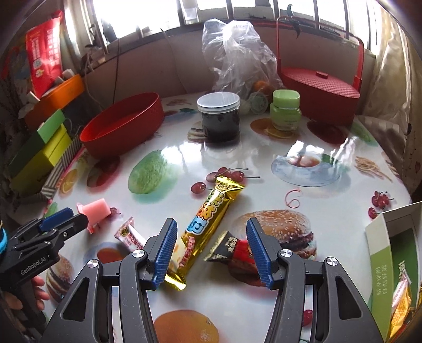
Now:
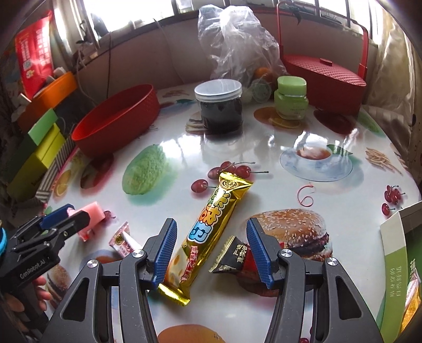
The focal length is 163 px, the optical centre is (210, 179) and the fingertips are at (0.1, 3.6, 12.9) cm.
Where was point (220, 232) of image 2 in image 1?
[214, 227]
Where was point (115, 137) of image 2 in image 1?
[122, 141]
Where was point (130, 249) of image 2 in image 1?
[134, 240]
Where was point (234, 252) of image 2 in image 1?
[226, 243]
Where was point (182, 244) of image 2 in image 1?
[181, 235]
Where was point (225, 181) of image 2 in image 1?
[220, 184]
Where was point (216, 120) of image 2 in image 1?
[215, 130]
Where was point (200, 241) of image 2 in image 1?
[196, 232]
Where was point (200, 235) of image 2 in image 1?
[197, 227]
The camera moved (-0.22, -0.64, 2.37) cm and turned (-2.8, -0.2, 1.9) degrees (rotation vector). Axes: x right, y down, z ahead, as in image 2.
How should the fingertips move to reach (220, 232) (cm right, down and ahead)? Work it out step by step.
Same point in image 1: (214, 227)
Lens distortion: small
Without the rotation = (214, 227) rotated by (2.8, 0.2, -1.9) degrees = (216, 218)
Parallax in y = 218 - 232 = -14 px
Pixels from centre = 218 - 179 = 39 px
Depth = (focal length * move down - pixels from centre * move ahead) / parallax = (163 * (-0.64) - 39 * 2.37) / (-14) = (-104.32 - 92.43) / (-14) = -196.75 / (-14) = 14.1 cm
Right of the camera ~ 0.9 cm
Down from the camera ~ 4.7 cm
From the fingertips = (right, down, depth) - fingertips = (0.9, 4.7, 14.1) - (0.1, 3.6, 12.9) = (0.8, 1.1, 1.2) cm
Between the fingers? maybe
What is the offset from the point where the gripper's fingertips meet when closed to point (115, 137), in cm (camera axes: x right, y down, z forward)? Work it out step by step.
Same point in image 1: (122, 141)
Lens distortion: too large to triangulate
Depth by eye ~ 23.9 cm
Right of the camera ~ -16.2 cm
Down from the camera ~ -7.3 cm
From the fingertips = (right, down, depth) - fingertips = (-16.2, -7.3, 23.9) - (0.1, 3.6, 12.9) = (-16.3, -10.9, 11.0) cm
Between the fingers? no
